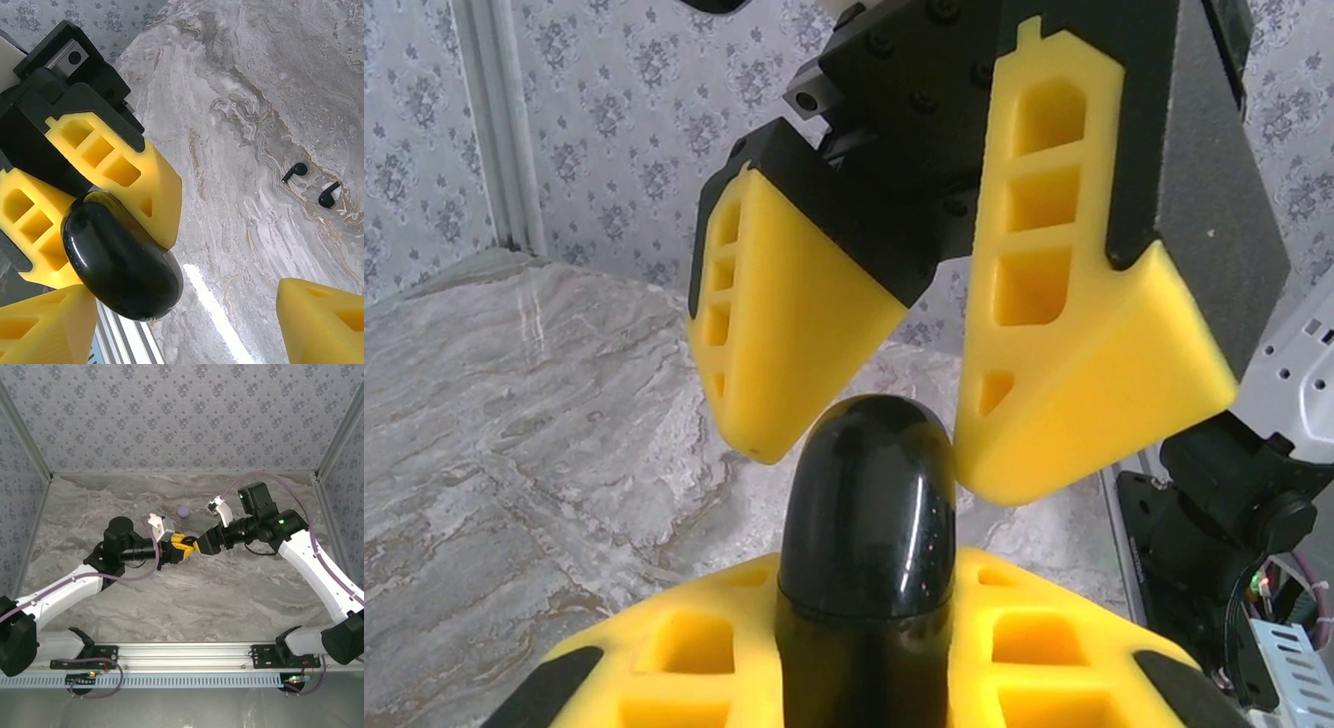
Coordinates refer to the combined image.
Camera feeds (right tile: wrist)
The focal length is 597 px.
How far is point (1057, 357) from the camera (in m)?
0.07
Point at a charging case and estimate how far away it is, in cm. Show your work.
Position in the image: (868, 531)
Endpoints: (781, 558), (954, 567)
Size in the image = √((954 − 781)² + (567 − 558)²) = 173 px
Real size ≈ 1.9 cm
Depth = focal length × real size / size in the image = 597 × 1.9 / 173 = 6.6 cm
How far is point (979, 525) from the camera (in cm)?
46.3
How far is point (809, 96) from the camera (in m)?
0.15
